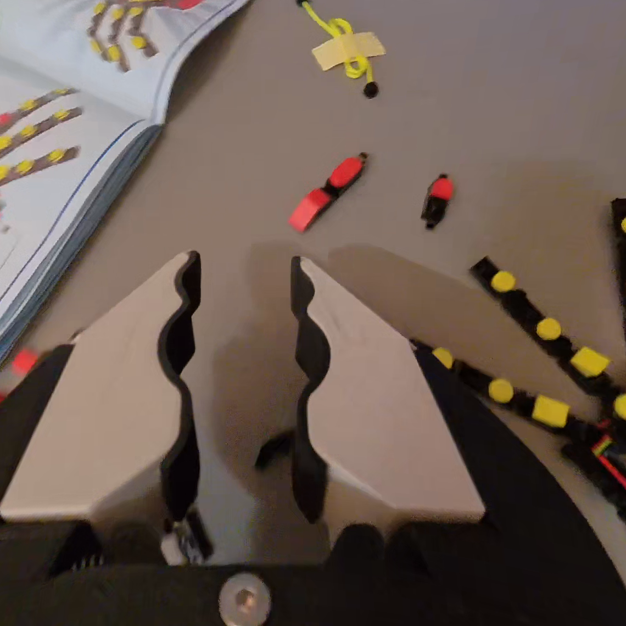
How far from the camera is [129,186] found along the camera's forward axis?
186 millimetres

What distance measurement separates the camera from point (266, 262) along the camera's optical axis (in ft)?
0.606

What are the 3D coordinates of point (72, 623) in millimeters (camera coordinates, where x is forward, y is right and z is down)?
(46, -27, 34)

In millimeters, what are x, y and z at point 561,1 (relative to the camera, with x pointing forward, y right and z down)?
(254, 129, -168)

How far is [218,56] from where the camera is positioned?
0.701 ft

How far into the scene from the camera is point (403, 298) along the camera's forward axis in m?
0.189

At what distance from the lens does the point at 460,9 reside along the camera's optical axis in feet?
0.799

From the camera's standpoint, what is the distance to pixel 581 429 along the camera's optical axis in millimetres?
174

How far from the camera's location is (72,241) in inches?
6.55

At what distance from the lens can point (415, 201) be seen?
204 mm

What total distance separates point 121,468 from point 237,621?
0.028 m

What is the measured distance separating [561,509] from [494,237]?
152mm

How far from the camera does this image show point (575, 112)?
23.1 centimetres

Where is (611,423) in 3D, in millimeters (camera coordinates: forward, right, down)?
(174, 102, 38)
